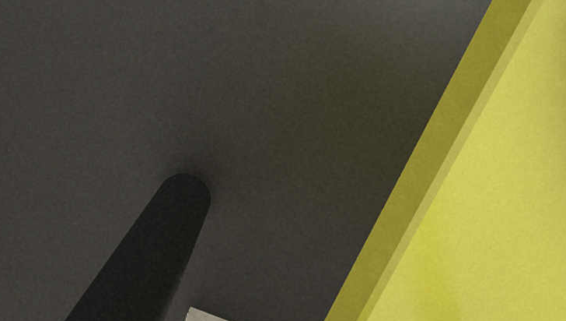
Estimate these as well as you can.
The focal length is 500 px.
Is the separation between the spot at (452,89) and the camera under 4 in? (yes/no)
no
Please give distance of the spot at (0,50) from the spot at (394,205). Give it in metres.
0.803 m
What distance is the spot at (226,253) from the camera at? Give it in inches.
34.6 in
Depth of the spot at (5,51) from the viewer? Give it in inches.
30.8 in
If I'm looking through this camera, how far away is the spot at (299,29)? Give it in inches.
30.3 in
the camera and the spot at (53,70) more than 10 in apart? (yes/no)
yes
